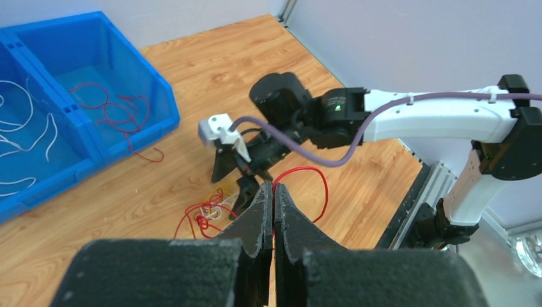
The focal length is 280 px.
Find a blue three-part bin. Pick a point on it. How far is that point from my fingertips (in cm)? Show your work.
Where the fingertips would meet: pixel (273, 188), depth ~ 14.9 cm
Blue three-part bin: pixel (66, 52), depth ~ 50.5 cm
Ahead = object depth - fingertip depth = 50.5 - 14.9 = 35.6 cm
Right of the fingertips ~ -38.5 cm
Down from the fingertips ~ -20.8 cm
Total distance = sqrt(ahead**2 + right**2 + down**2) = sqrt(35.6**2 + (-38.5)**2 + (-20.8)**2) = 56.4 cm
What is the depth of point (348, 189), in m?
0.683
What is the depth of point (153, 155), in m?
0.529
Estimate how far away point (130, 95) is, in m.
0.557
